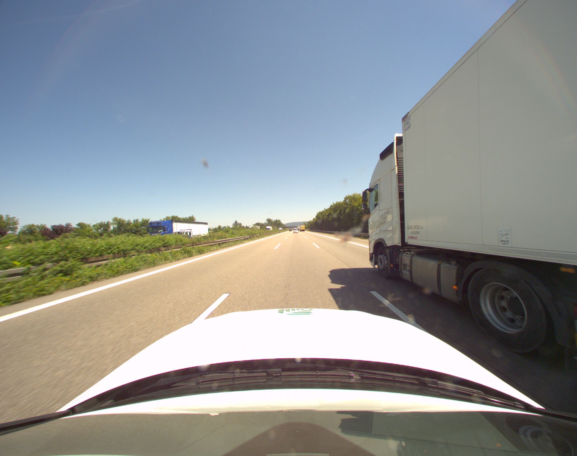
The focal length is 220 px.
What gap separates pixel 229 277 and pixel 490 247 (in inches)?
245

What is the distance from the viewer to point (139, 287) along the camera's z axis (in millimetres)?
5988

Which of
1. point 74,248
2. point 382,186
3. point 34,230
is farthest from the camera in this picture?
point 34,230

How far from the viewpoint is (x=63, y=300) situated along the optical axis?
4.88 meters

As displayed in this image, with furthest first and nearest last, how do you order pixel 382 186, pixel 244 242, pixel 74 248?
1. pixel 244 242
2. pixel 74 248
3. pixel 382 186

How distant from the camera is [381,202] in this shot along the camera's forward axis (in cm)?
652

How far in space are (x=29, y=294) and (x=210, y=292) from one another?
4.11m

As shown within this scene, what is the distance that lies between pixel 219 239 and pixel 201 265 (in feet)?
34.7

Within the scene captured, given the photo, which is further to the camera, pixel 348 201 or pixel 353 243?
pixel 348 201

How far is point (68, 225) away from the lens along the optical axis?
66753 mm

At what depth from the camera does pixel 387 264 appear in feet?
19.6

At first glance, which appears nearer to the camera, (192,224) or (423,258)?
(423,258)

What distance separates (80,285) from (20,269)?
1.24 m

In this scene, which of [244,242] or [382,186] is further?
[244,242]

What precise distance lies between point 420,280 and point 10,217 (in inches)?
3891

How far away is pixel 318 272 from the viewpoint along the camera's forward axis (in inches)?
293

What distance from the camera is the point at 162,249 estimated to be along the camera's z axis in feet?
35.8

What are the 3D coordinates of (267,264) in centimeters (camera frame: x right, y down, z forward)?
(-109, 162, 944)

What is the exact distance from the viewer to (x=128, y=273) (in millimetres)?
7893

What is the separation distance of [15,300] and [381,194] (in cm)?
925

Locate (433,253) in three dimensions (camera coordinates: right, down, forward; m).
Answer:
(2.83, 0.53, 4.33)

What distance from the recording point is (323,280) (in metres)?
6.24

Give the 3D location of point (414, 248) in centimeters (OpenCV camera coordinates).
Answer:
(270, 48, 479)
